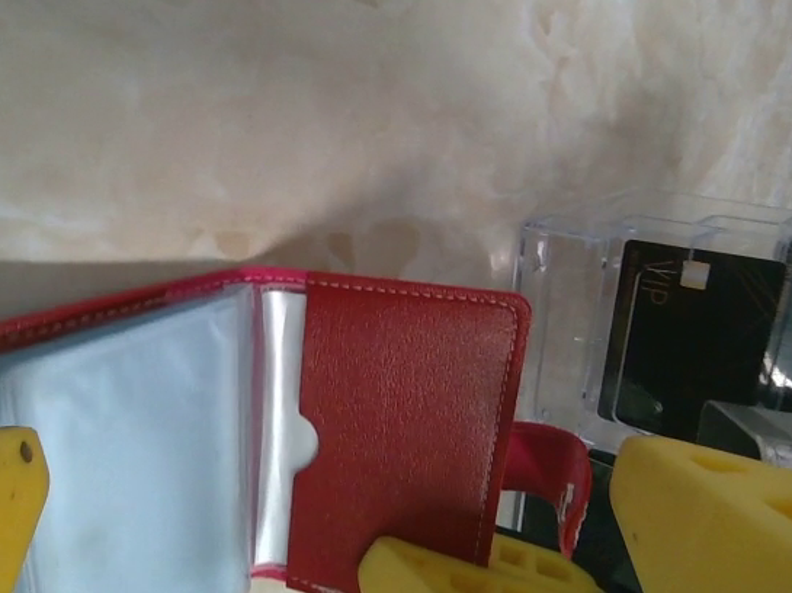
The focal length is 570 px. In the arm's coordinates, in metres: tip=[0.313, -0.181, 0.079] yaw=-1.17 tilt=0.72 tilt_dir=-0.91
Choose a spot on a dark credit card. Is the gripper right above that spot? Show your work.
Dark credit card: pixel (691, 349)
Spot straight below the gripper: (187, 354)
Offset right in the image ≈ 0.195 m
Offset up in the image ≈ -0.043 m
Image right, in the arm's axes = (cos(yaw), sin(yaw)) = (cos(-1.17), sin(-1.17)) = (0.390, -0.921)
Image up, in the arm's axes = (-sin(yaw), cos(yaw)) = (0.921, 0.390)
Move = offset right * image right + offset up * image up = 0.195 * (0.390, -0.921) + (-0.043) * (0.921, 0.390) = (0.036, -0.196) m
Target = tip + move = (0.313, -0.181) + (0.036, -0.196) = (0.349, -0.377) m
Length of the move = sqrt(0.036^2 + (-0.196)^2) = 0.199 m
Lined up (within 0.02 m)? 0.199 >= 0.02, so no
